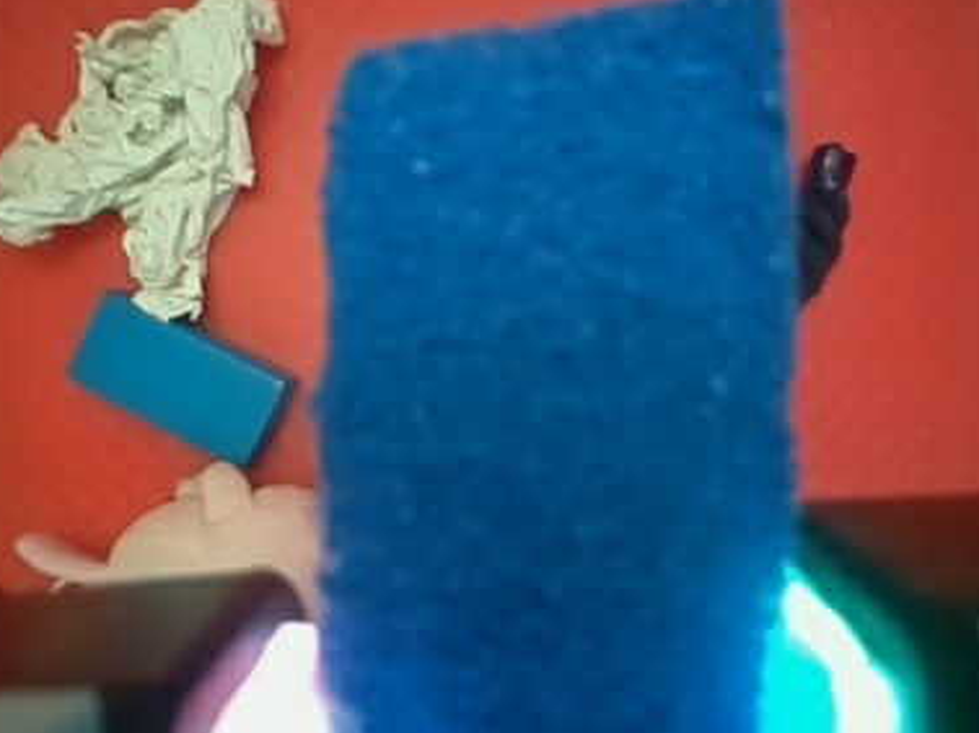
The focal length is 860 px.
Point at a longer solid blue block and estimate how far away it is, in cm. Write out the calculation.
Pixel: (216, 397)
Endpoints: (86, 332), (274, 426)
Span in the image = sqrt((274 - 86)^2 + (426 - 332)^2) = 210 px
Actual span ≈ 6.1 cm
Depth = focal length * actual span / span in the image = 860 * 6.1 / 210 = 25.0 cm
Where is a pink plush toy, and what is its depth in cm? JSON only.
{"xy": [224, 524], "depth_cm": 22.1}
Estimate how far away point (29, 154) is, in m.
0.247
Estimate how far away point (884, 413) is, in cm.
25.1
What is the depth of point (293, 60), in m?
0.252
